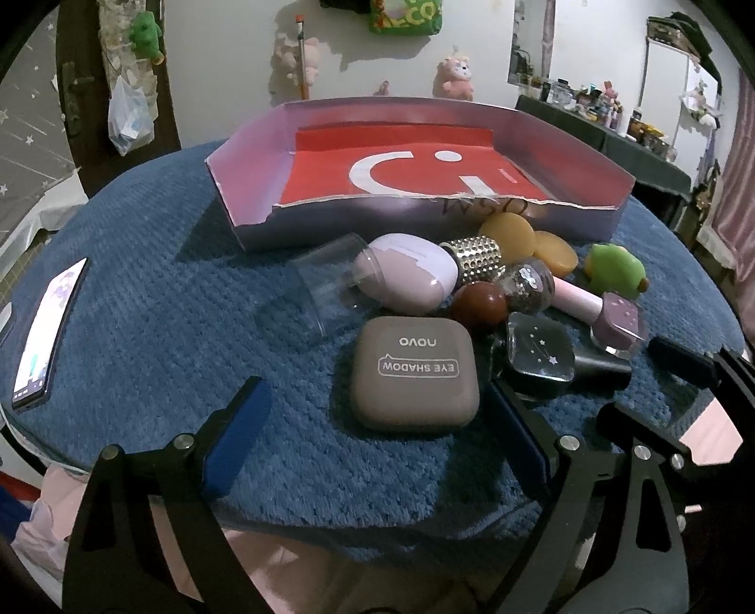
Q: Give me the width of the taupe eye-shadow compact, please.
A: Best guess: 47 millimetres.
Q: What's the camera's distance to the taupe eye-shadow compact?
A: Maybe 104 millimetres.
